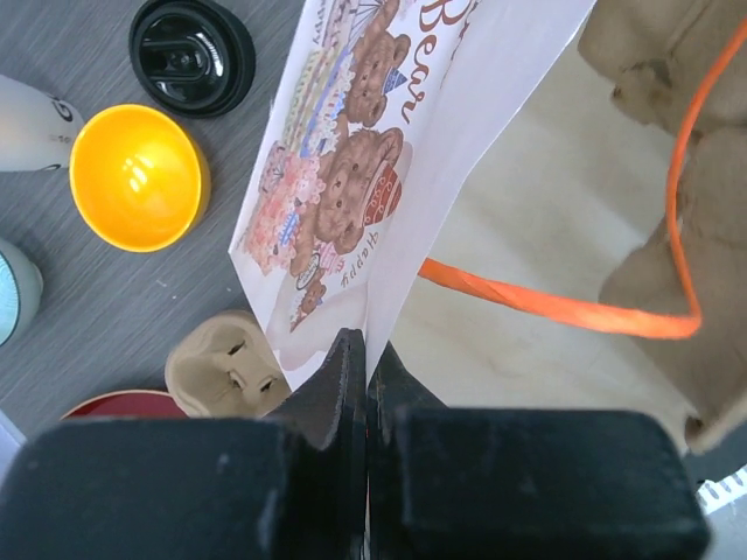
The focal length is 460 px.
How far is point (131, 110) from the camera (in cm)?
34.2
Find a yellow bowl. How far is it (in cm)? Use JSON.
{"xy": [138, 169], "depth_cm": 38.0}
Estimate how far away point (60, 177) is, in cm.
42.4
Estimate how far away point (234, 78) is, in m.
0.357
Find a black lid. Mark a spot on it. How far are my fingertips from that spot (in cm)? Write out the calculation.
Where the fingertips would meet: pixel (364, 338), depth ≈ 14.9 cm
Black lid: pixel (193, 58), depth ≈ 34.5 cm
Forward = object depth - fingertip depth = 34.5 - 14.9 = 19.6 cm
Right of the fingertips ≈ -13.4 cm
Down from the fingertips ≈ -18.8 cm
Straight-line distance = sqrt(forward^2 + right^2 + down^2) = sqrt(19.6^2 + (-13.4)^2 + (-18.8)^2) = 30.3 cm
